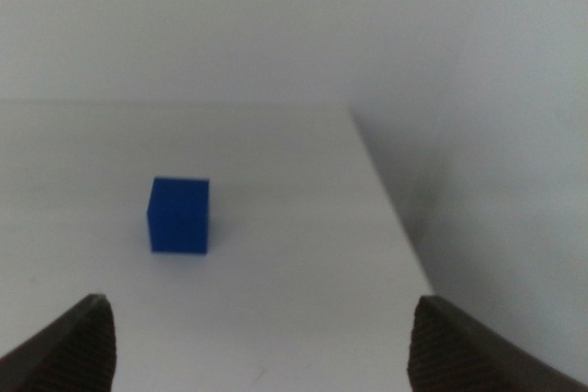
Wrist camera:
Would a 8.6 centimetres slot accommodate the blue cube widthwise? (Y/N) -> Y
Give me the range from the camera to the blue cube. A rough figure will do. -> About 42 centimetres
